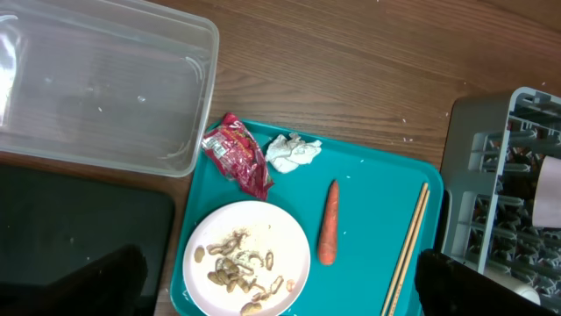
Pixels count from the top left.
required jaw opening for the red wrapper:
6.6 cm
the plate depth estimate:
42.8 cm
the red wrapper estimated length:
11.9 cm
